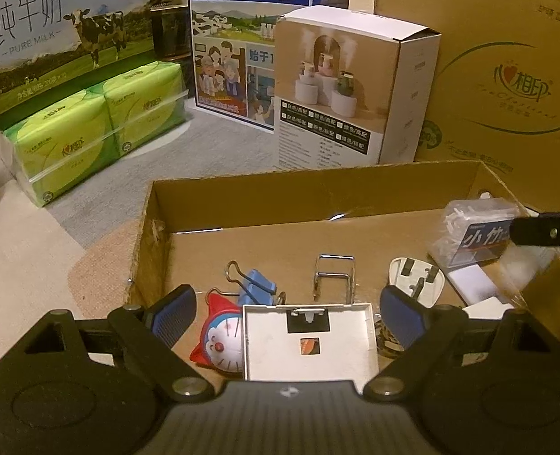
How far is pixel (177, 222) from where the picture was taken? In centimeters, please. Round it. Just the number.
30
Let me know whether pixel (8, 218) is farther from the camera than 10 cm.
Yes.
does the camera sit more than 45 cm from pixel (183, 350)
No.
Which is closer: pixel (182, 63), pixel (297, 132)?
pixel (297, 132)
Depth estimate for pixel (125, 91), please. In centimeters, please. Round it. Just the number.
37
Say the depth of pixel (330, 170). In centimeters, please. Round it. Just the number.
28
